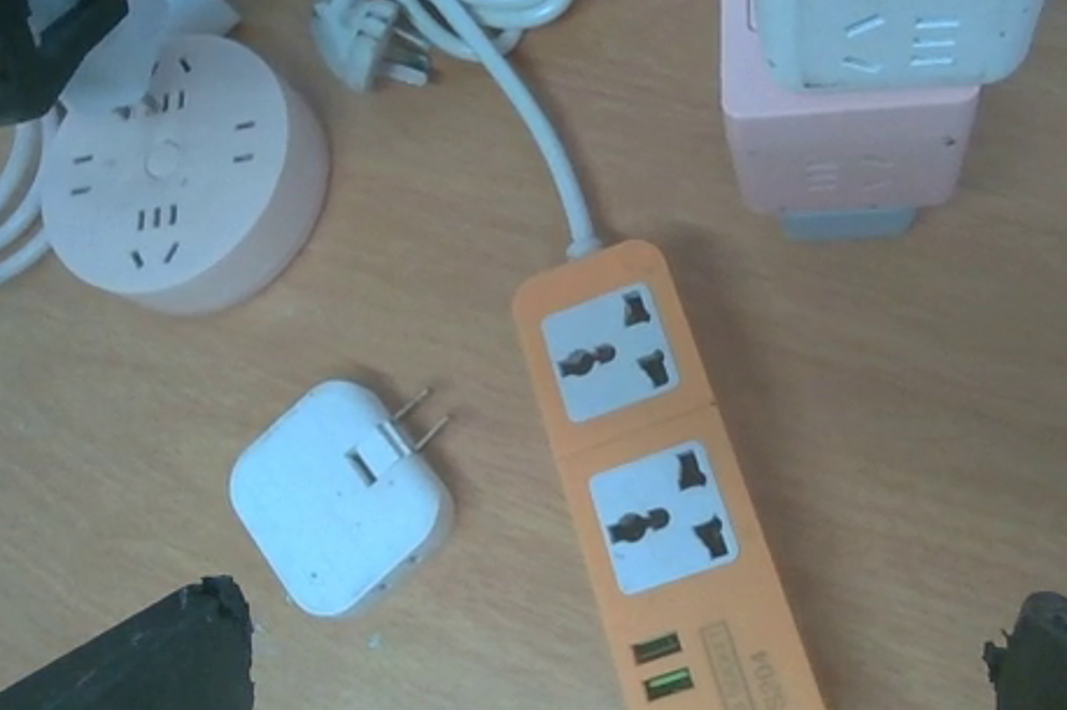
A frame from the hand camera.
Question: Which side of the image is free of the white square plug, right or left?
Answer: right

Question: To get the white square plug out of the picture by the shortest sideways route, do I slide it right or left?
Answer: left

